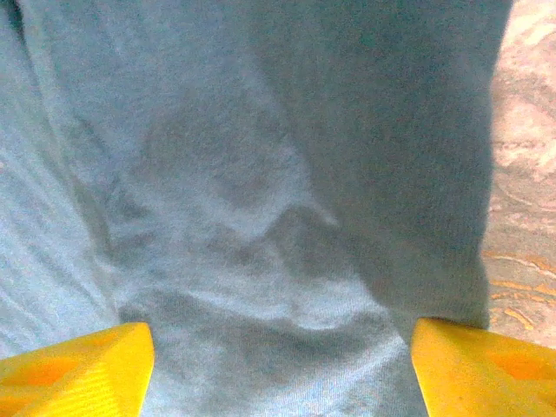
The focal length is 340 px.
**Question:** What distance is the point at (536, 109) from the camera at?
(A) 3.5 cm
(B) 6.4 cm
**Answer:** (B) 6.4 cm

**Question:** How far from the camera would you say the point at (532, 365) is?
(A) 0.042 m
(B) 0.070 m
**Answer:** (B) 0.070 m

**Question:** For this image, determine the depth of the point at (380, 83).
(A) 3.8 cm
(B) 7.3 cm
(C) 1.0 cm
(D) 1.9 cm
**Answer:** (B) 7.3 cm

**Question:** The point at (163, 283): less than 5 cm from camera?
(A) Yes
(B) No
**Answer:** (B) No

